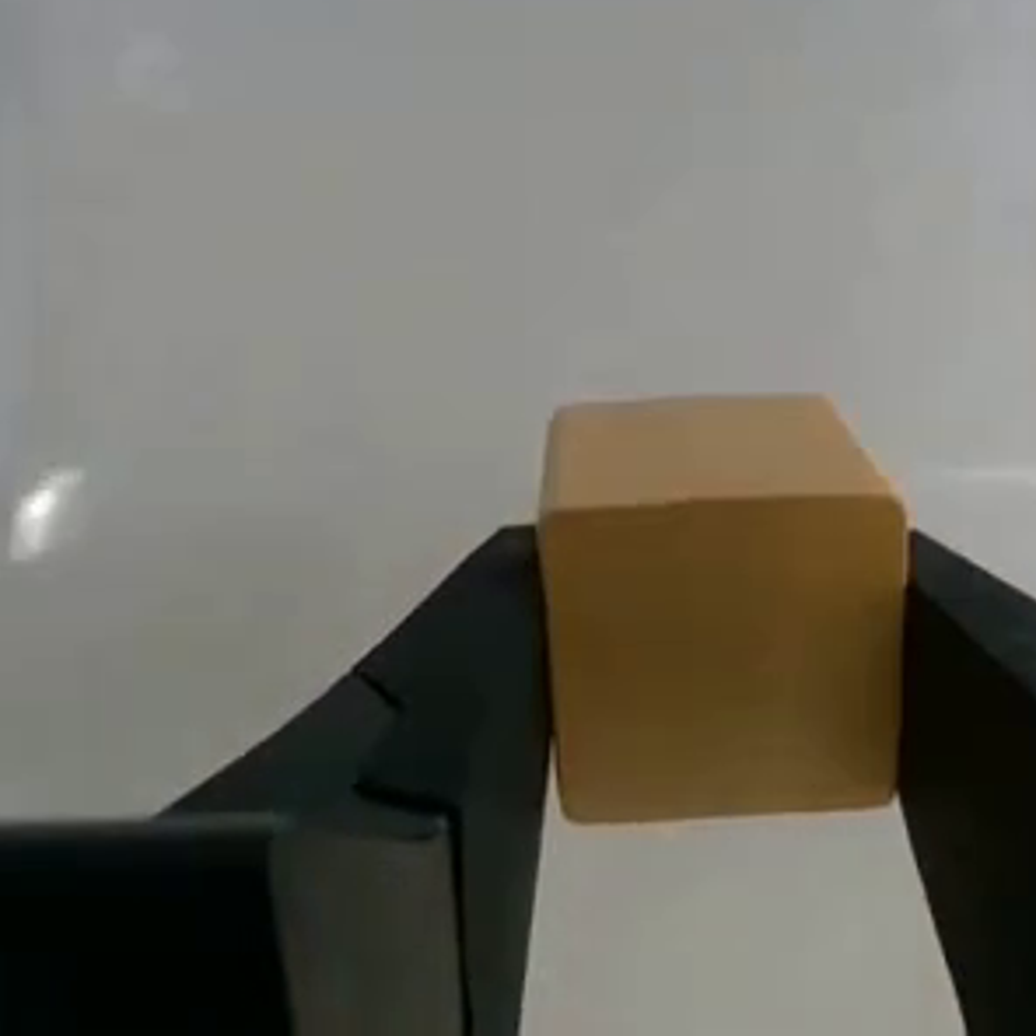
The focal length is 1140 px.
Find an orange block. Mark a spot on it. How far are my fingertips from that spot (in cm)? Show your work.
Where the fingertips would meet: at (742, 597), depth ≈ 10.9 cm
Orange block: at (719, 526), depth ≈ 8.9 cm
Forward = object depth - fingertip depth = 8.9 - 10.9 = -2.0 cm
Right of the fingertips ≈ -0.4 cm
Down from the fingertips ≈ -0.9 cm
Total distance = sqrt(forward^2 + right^2 + down^2) = sqrt((-2.0)^2 + (-0.4)^2 + (-0.9)^2) = 2.2 cm
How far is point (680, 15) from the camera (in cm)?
23.9
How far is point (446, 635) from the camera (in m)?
0.081
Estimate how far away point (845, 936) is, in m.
0.222
